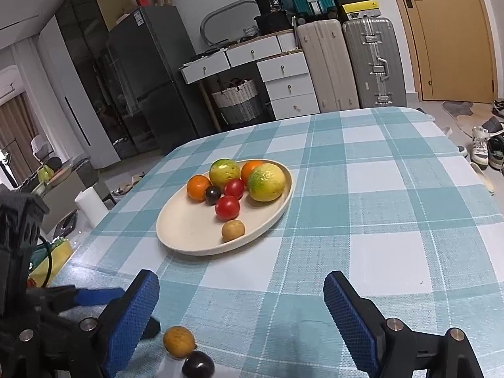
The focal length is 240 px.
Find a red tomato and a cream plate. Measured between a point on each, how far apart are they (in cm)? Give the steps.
Red tomato: at (226, 208), depth ≈ 31.7 cm
Cream plate: at (189, 226), depth ≈ 35.1 cm
Gap across the image ≈ 6.2 cm
Depth gap = 35.1 - 31.7 = 3.4 cm
Total distance = √(gap across the image² + depth gap²) = √(6.2² + 3.4²) = 7.1 cm
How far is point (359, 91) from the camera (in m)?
1.702
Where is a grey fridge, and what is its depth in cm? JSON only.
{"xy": [149, 45], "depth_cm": 197.2}
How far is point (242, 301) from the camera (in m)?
0.223
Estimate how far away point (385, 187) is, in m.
0.278
